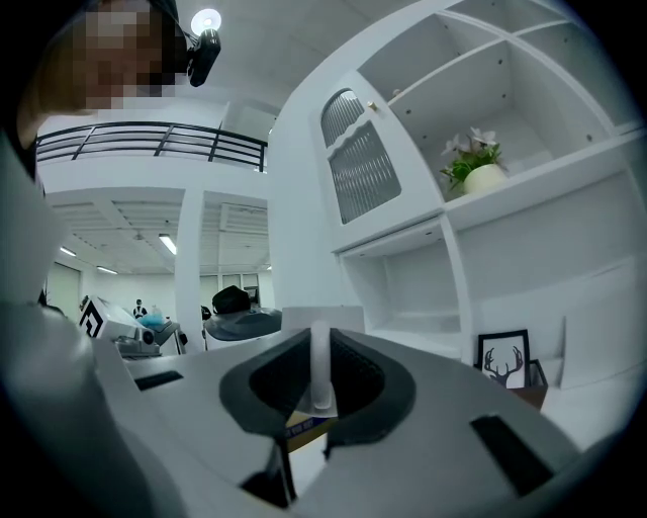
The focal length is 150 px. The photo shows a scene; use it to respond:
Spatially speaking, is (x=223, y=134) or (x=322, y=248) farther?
(x=223, y=134)

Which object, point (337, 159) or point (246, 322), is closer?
point (337, 159)

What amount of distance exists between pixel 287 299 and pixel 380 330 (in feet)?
3.416

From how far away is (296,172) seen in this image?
1.217 m

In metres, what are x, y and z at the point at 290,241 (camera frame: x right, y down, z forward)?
(-0.289, -0.133, 1.264)

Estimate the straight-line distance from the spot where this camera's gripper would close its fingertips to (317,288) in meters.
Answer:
0.842

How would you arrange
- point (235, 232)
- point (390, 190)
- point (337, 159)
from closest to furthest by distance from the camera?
point (390, 190)
point (337, 159)
point (235, 232)

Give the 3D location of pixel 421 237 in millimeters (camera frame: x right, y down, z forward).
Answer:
(221, -45, 315)

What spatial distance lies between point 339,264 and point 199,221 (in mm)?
1654

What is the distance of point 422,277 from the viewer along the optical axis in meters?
0.452

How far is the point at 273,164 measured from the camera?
1.769m

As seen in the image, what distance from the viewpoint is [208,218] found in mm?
2076

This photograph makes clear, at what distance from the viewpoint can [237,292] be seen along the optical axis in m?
0.987

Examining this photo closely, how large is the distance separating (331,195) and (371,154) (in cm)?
16.5

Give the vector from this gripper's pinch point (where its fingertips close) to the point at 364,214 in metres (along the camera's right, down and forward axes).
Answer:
(0.100, -0.152, 0.238)

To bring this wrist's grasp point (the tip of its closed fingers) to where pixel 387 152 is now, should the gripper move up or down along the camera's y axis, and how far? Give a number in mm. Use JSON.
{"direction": "up", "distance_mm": 288}

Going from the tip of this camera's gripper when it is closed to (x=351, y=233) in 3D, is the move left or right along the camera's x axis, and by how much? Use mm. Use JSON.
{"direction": "right", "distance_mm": 74}

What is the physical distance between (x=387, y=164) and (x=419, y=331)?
1.353ft

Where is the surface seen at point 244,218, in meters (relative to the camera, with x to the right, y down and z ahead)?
(-1.379, -0.667, 2.387)

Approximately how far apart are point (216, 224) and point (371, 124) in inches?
111.99

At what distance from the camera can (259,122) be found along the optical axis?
2.753 meters

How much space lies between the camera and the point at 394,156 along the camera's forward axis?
0.906 ft

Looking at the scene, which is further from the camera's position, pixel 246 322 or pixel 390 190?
pixel 246 322

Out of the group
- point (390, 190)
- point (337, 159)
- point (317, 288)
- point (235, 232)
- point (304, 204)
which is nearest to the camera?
point (390, 190)

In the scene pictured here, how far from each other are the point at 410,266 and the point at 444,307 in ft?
0.562

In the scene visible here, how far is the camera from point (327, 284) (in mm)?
864

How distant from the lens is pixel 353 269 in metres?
0.437
